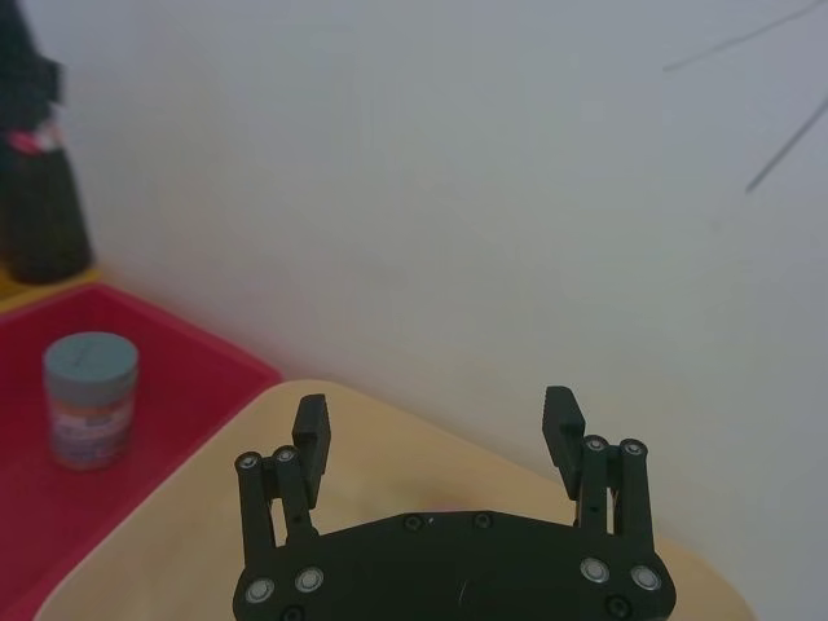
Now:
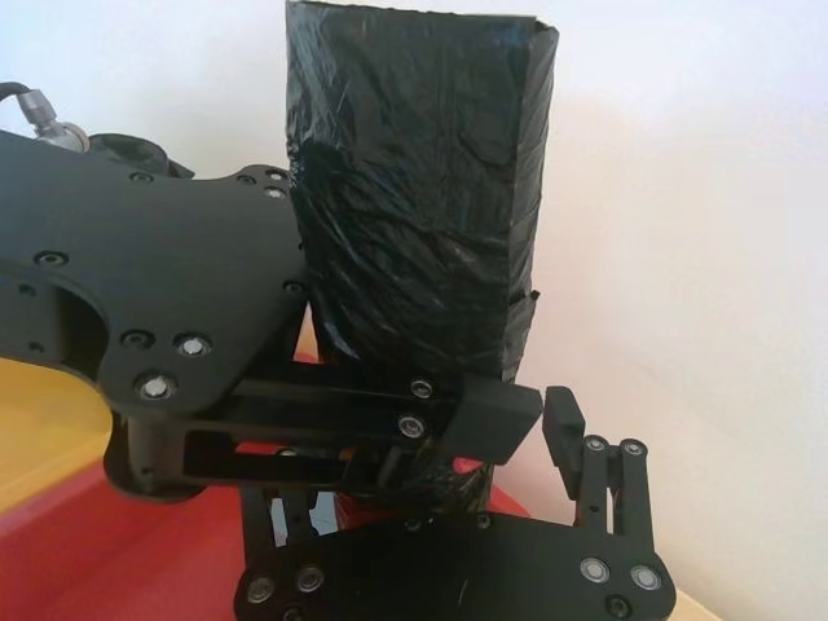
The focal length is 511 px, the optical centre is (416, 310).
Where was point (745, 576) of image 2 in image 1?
[425, 384]
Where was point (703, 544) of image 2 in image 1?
[398, 369]
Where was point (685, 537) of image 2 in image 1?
[388, 368]
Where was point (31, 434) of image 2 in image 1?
out of view
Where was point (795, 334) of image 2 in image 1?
[409, 209]
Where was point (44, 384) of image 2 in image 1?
out of view
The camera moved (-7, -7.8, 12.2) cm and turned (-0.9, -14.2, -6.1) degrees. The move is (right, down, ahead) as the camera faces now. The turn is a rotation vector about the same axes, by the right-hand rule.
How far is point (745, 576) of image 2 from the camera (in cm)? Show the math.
Same point in image 1: (425, 384)
Lens distortion: small
With the camera's turn undone = (425, 384) rotated by (0.9, 14.2, 6.1) degrees = (547, 386)
Disparity in x = 547 - 745 = -198 px
Pixels from centre = 547 - 416 = 131 px
Depth = (focal length * move right - pixels from centre * move ahead) / disparity = (511 * (-7) - 131 * 12.2) / (-198) = (-3577 - 1598.2) / (-198) = -5175.2 / (-198) = 26.1 cm
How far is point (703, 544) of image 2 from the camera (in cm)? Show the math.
Same point in image 1: (398, 369)
Lens distortion: small
With the camera's turn undone = (398, 369) rotated by (0.9, 14.2, 6.1) degrees = (520, 367)
Disparity in x = 520 - 703 = -183 px
Pixels from centre = 520 - 416 = 104 px
Depth = (focal length * move right - pixels from centre * move ahead) / disparity = (511 * (-7) - 104 * 12.2) / (-183) = (-3577 - 1268.8) / (-183) = -4845.8 / (-183) = 26.5 cm
